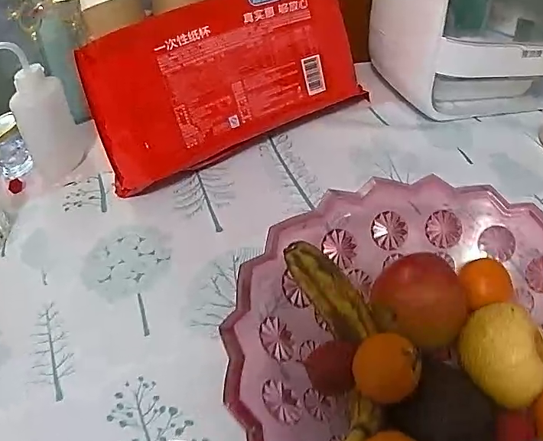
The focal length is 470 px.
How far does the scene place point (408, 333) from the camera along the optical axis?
0.921ft

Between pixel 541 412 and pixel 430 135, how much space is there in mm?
350

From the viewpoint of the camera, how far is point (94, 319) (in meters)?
0.36

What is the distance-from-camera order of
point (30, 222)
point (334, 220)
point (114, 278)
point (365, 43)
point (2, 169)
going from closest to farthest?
point (334, 220)
point (114, 278)
point (30, 222)
point (2, 169)
point (365, 43)

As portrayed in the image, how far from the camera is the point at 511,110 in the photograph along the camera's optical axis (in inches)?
21.19

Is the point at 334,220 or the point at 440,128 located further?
the point at 440,128

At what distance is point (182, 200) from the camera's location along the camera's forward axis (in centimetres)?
44.7

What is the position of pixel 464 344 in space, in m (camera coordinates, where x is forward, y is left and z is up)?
(0.261, -0.117, -0.073)

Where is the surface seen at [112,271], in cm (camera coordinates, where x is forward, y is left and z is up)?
(39.2, 13.8, -3.9)

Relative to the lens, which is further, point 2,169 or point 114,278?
point 2,169

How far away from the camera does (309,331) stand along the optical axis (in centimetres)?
30.3

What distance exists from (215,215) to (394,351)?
9.21 inches

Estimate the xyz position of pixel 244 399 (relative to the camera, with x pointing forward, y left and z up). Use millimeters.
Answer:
(231, 16, -91)

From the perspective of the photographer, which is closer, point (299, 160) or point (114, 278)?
point (114, 278)

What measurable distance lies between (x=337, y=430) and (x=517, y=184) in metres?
0.33

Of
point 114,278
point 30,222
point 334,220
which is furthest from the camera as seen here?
point 30,222

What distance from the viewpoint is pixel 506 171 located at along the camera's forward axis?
45.8 cm

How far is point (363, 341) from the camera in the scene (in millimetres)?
253

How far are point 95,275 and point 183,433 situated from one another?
0.17 meters

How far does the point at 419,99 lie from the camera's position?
502 millimetres

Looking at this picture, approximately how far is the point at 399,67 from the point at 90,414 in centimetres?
46.9

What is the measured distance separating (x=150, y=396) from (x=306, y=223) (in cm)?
16.2

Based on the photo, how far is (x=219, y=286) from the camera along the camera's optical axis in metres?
0.37
